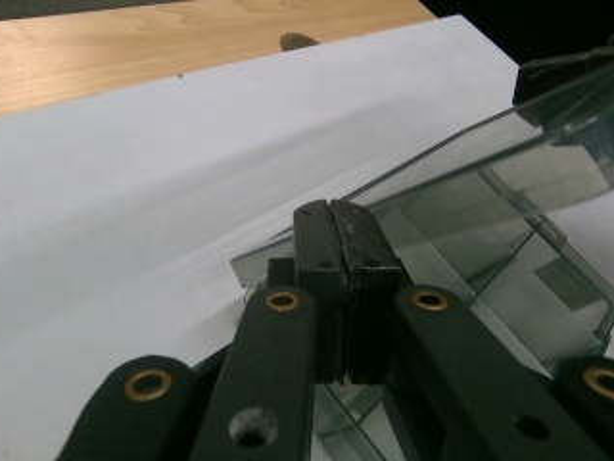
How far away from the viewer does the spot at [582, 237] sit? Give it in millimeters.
Its depth is about 354 mm.
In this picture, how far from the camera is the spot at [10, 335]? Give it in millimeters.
The camera is 162 mm from the spot at [10, 335].
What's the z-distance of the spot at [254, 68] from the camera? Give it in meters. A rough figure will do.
It's roughly 0.31 m from the lens.
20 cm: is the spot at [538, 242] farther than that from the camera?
yep
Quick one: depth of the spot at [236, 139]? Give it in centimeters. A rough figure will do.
The spot at [236, 139] sits about 27 cm away.
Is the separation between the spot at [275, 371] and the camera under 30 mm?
nope
